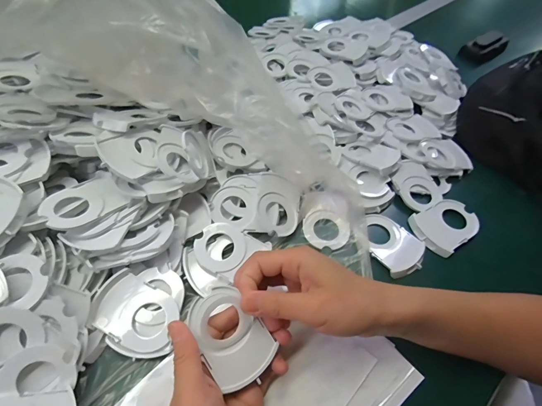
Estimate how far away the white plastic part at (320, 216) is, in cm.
37.3
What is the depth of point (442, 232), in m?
0.377
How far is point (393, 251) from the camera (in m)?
0.363
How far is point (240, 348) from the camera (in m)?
0.249
